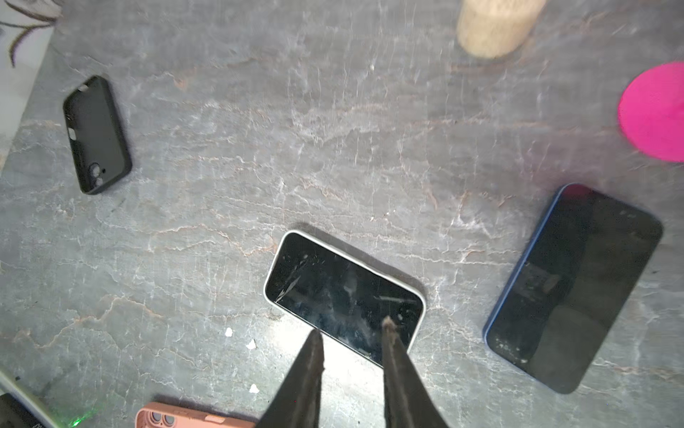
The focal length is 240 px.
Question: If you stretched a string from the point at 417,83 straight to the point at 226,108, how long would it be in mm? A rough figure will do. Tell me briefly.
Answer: Somewhere around 220 millimetres.

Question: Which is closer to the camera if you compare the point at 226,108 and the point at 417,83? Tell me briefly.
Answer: It looks like the point at 417,83 is nearer.

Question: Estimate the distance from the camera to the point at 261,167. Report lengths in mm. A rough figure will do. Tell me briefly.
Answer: I'd say 271 millimetres.

